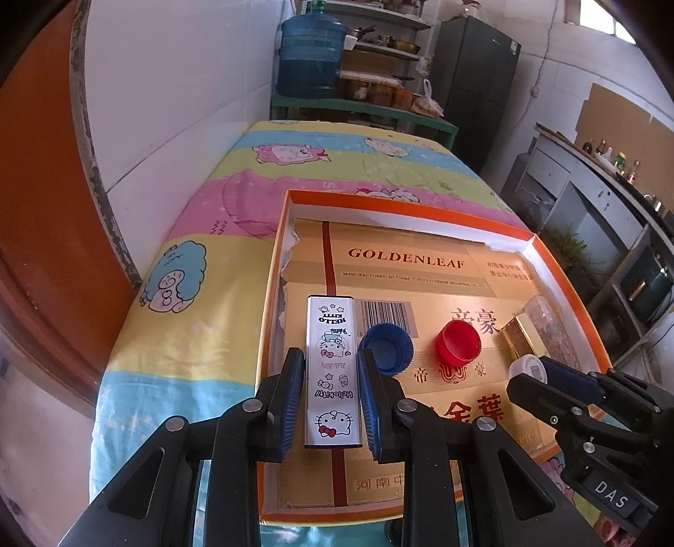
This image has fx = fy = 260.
> How far apart are the spot at pixel (200, 445) and the blue cap at (388, 348) in real space, point to point?
10.8 cm
> How much extra distance from the camera does the spot at pixel (461, 354) have compared with the Hello Kitty case at (333, 370)?
3.7 cm
> how far is the Hello Kitty case at (333, 370) from the spot at pixel (150, 154) in real life
21.9 cm
